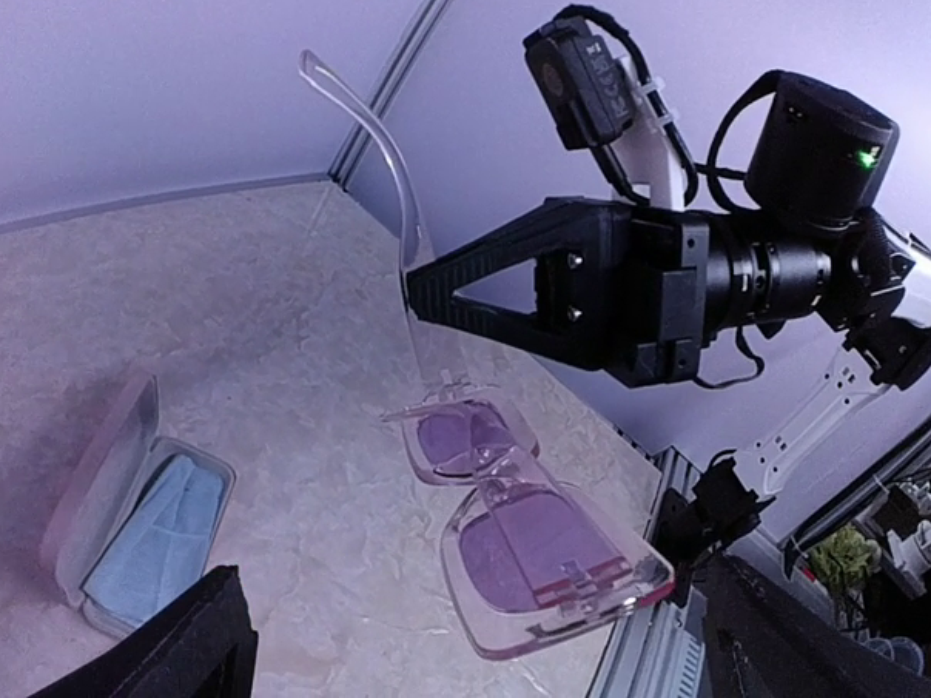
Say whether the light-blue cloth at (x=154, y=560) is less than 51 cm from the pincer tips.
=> yes
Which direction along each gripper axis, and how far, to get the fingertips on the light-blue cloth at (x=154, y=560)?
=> left by 21.4 cm, down by 18.7 cm, forward by 14.3 cm
